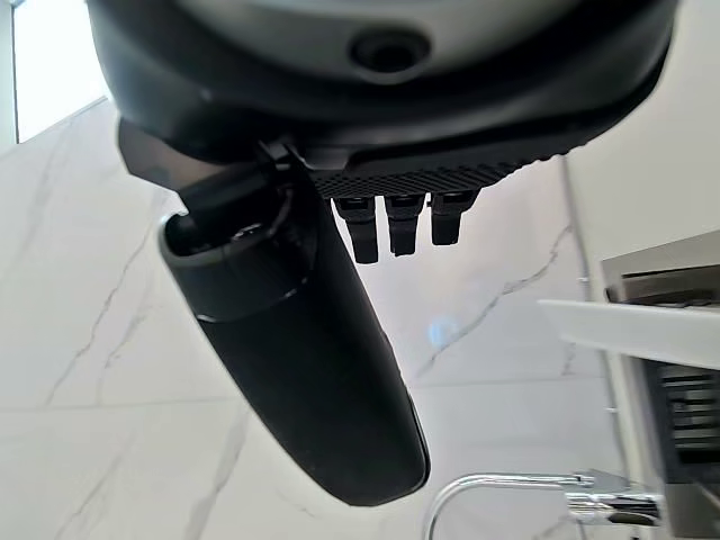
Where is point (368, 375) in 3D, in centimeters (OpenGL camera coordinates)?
(0.2, -2.1, -7.7)

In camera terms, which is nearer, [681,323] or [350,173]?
[350,173]

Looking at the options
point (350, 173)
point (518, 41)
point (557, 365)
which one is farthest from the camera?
point (557, 365)

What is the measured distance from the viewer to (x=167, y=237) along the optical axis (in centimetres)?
6.2

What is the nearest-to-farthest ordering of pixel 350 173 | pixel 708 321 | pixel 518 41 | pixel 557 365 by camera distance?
pixel 518 41 < pixel 350 173 < pixel 708 321 < pixel 557 365

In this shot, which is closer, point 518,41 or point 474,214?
point 518,41

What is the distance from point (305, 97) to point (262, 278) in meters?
0.031

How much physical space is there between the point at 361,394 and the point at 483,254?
54.0cm

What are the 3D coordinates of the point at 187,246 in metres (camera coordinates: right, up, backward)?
(-0.032, 0.006, -0.063)

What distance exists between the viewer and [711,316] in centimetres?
18.9

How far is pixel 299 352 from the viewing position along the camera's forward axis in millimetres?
69

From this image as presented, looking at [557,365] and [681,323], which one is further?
[557,365]

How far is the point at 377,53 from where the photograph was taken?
1.83 inches

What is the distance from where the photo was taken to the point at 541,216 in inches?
21.29

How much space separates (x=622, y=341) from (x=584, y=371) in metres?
0.322

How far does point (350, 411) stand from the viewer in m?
0.077

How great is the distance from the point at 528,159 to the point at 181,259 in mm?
67

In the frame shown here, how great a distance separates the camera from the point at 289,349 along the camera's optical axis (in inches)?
2.70

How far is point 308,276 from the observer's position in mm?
65

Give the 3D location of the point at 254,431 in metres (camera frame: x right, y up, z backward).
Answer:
(-0.204, -0.296, -0.669)

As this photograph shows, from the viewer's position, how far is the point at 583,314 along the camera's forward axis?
0.275m

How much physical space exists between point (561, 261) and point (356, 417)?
55.3cm

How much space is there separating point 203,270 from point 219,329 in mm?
13
